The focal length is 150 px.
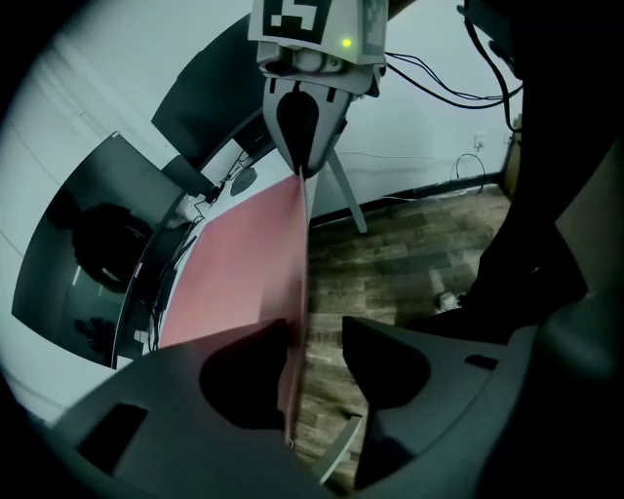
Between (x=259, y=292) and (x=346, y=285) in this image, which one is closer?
(x=259, y=292)

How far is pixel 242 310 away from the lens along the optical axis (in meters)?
0.122

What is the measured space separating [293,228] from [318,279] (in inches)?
34.61

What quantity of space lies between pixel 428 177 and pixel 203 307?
1.158 meters

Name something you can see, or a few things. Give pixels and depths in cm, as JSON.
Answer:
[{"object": "desk mat", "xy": [244, 263], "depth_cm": 14.6}]

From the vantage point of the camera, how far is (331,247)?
1085mm

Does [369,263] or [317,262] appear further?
[317,262]

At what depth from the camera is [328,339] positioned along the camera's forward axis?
777mm

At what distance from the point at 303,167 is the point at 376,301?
80.6cm

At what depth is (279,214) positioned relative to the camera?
18.9 cm

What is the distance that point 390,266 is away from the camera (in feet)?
2.668

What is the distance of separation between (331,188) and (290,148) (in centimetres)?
88.4

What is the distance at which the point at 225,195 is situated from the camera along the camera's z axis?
43.6 centimetres

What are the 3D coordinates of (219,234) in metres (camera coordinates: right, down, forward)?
(-0.191, -0.031, 0.272)

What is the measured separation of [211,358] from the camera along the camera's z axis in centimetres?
3.5

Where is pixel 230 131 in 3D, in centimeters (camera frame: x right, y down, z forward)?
(-28.4, -41.0, 38.6)

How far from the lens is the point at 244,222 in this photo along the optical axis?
0.768ft

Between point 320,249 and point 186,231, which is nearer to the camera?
point 186,231
